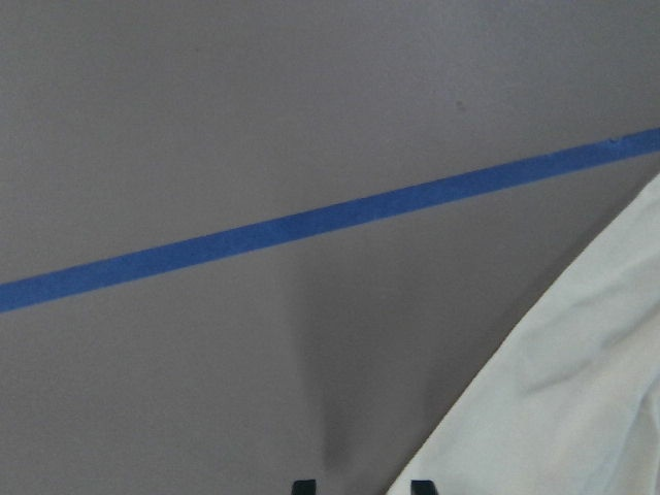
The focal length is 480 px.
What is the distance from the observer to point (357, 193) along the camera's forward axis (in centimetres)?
18.8

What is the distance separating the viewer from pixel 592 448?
0.584 ft

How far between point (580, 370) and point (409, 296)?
71 mm

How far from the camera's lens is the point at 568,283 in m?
0.19

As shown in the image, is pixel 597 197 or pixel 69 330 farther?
pixel 597 197

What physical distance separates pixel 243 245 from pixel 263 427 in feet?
0.22

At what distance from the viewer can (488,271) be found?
7.43 inches

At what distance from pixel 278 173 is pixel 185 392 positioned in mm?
88

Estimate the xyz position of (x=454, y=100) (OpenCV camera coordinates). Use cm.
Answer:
(5.1, -6.2, 19.7)

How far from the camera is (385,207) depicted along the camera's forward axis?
18.8cm

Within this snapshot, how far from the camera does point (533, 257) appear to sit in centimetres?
19.1

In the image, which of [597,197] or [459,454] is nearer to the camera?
[459,454]

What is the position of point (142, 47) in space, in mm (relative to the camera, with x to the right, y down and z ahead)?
(-74, -79, 188)

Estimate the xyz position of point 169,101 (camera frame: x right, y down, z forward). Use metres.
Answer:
(-0.062, -0.058, 0.186)

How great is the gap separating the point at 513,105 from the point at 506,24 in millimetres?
37

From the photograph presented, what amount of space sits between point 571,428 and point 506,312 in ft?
0.16

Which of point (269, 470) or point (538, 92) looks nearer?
point (269, 470)

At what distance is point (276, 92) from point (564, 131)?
120 millimetres

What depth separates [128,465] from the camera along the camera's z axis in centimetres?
16.7

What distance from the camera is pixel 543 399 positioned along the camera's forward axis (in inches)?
7.10

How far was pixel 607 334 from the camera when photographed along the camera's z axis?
0.609ft
